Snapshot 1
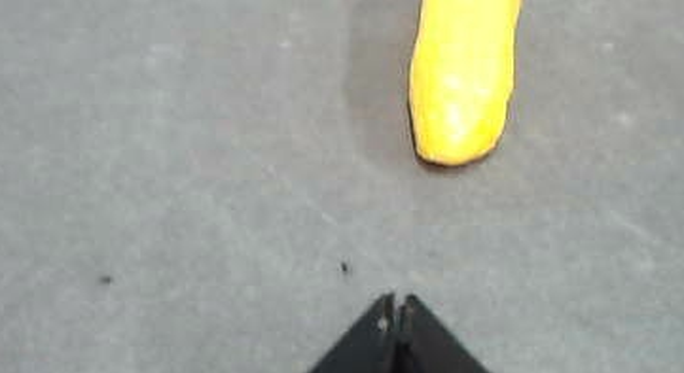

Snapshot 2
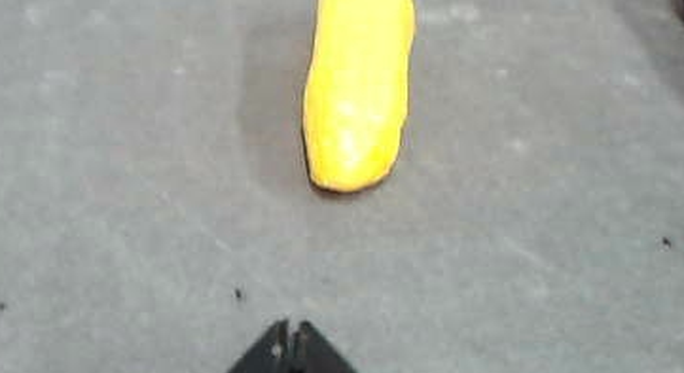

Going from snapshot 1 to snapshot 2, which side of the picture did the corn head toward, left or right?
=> left
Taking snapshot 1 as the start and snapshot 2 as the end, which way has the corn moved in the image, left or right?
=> left
